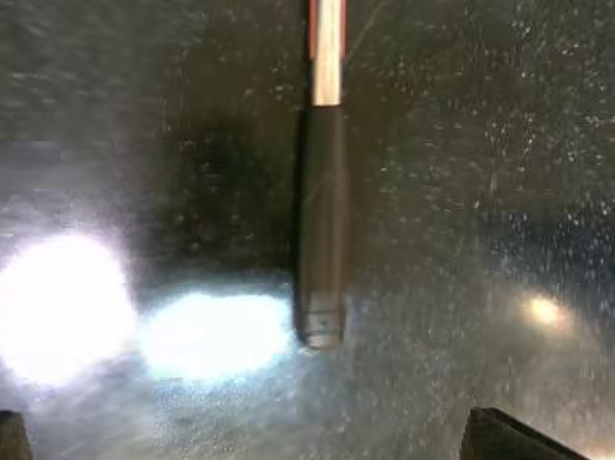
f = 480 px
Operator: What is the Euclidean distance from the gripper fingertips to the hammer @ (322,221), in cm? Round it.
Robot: About 8 cm
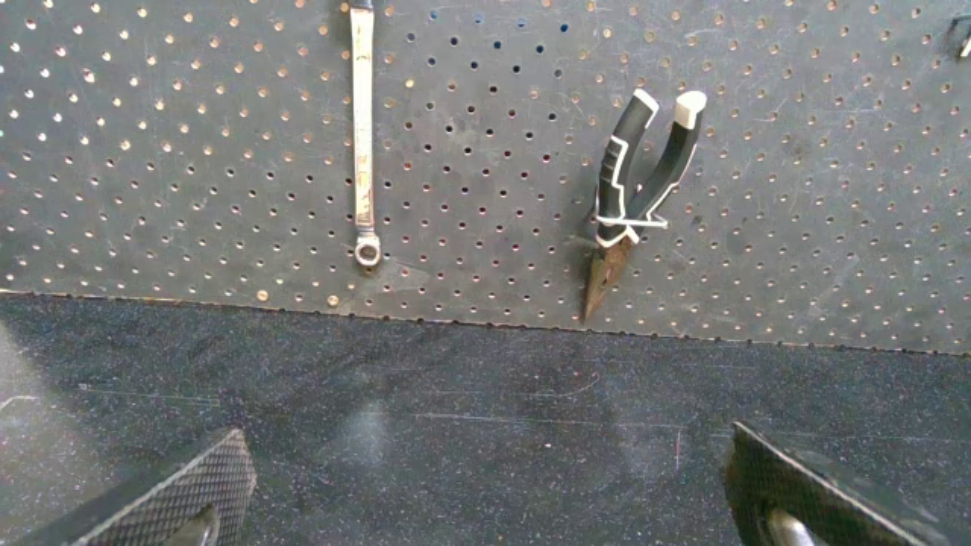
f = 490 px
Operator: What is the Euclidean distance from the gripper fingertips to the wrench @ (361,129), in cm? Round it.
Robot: About 26 cm
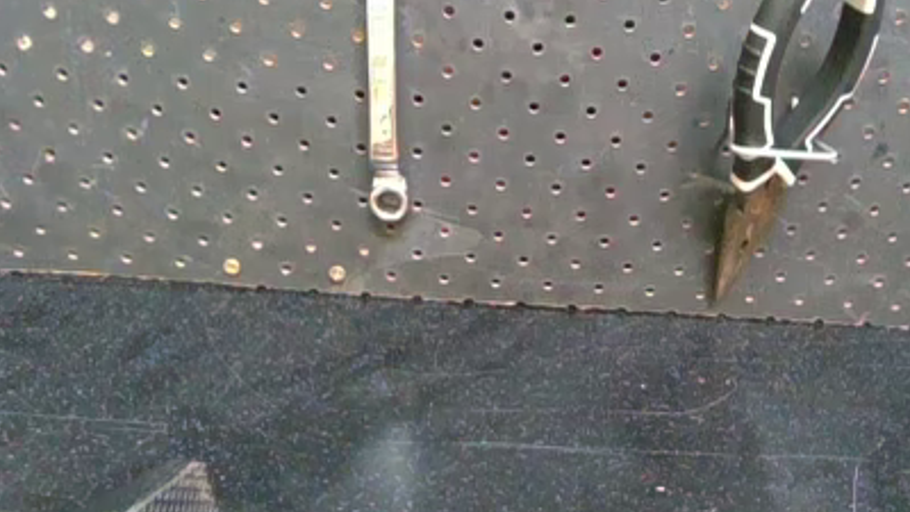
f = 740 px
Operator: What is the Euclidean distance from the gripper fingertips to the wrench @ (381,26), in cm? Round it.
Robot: About 26 cm
